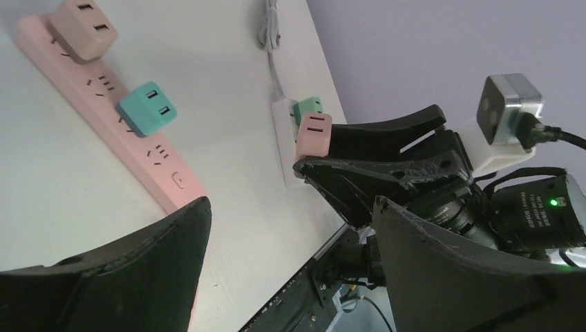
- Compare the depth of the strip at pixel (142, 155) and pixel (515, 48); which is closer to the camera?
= strip at pixel (142, 155)
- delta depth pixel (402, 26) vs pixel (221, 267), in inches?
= 12
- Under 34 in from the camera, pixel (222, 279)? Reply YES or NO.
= YES.
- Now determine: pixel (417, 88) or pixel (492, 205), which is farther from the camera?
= pixel (417, 88)
